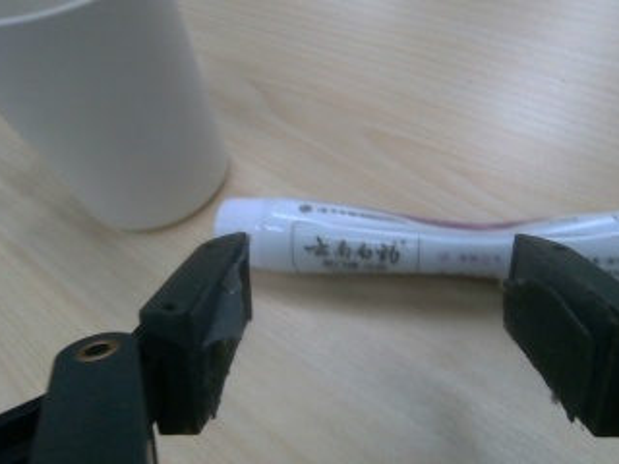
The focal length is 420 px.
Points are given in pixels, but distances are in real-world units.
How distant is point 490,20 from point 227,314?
28.1cm

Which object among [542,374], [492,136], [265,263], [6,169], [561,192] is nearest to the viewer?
[542,374]

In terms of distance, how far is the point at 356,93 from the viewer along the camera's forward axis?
0.239 meters

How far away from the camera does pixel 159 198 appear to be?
18.0 centimetres

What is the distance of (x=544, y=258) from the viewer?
8.2cm

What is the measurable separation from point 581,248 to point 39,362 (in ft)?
0.649

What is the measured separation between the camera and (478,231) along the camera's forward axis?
0.467 feet

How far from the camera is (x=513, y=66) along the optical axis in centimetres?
24.0

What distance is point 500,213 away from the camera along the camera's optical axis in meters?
0.179

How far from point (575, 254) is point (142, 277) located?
6.28 inches

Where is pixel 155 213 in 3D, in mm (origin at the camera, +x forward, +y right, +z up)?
(186, -66, 8)

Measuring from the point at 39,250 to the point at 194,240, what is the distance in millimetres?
71

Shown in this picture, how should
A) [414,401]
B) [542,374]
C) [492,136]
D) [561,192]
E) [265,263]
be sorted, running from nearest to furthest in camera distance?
[542,374] < [414,401] < [265,263] < [561,192] < [492,136]

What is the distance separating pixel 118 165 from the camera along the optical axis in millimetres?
162

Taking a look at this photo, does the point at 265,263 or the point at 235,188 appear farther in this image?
the point at 235,188

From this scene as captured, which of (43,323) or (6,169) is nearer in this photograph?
(43,323)

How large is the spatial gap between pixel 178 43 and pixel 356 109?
106mm

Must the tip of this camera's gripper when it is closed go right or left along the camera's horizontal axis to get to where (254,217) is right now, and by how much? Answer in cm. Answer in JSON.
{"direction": "left", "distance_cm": 3.7}

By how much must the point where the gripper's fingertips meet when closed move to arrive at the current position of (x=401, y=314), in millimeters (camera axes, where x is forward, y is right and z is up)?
(46, 18, -25)

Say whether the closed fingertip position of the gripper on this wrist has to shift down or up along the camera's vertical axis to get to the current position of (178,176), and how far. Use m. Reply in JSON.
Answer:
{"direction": "up", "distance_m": 0.029}

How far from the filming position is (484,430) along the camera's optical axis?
131 mm

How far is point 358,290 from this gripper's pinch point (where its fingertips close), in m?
0.056

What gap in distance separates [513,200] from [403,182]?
0.050 m

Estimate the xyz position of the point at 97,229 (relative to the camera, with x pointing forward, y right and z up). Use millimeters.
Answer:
(200, -97, 1)

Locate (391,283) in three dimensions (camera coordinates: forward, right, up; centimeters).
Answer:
(16.5, 3.3, -2.0)

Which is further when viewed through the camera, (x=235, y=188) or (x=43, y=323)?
(x=235, y=188)

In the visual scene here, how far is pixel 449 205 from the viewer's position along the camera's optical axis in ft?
0.606
